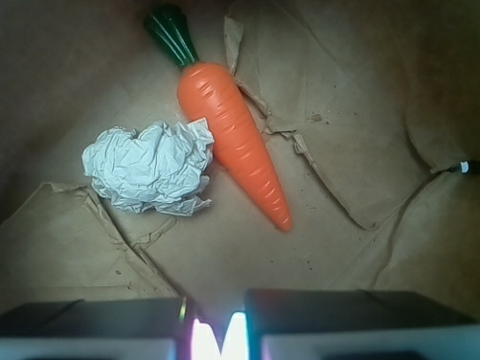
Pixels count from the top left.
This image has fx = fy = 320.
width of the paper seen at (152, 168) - 33 millimeters
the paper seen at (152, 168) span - 50 millimeters
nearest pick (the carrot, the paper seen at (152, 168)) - the paper
